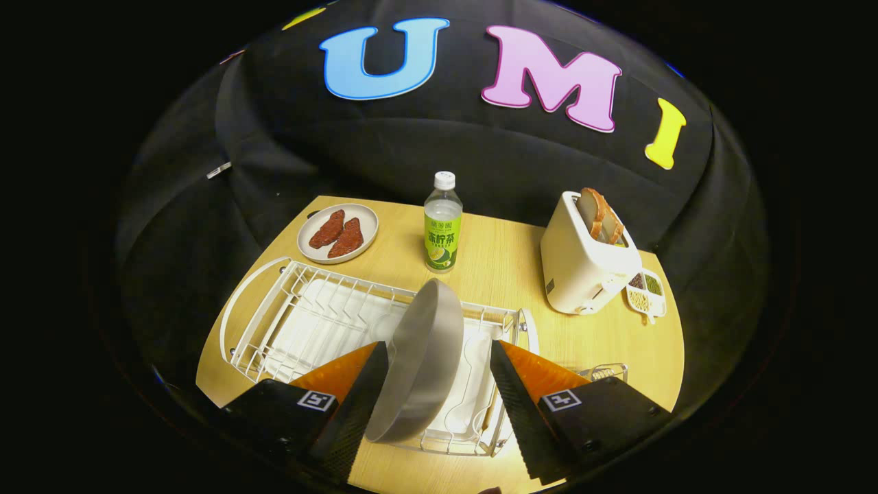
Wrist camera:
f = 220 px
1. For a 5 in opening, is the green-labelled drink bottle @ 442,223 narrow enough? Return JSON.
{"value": true}
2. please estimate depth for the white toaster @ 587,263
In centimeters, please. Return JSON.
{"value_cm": 27.0}
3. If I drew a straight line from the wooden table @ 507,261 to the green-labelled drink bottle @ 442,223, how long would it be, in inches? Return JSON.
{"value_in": 7.6}
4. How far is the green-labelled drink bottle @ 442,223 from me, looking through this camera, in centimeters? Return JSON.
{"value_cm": 32.2}
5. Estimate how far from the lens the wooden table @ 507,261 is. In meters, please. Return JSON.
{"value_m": 0.447}
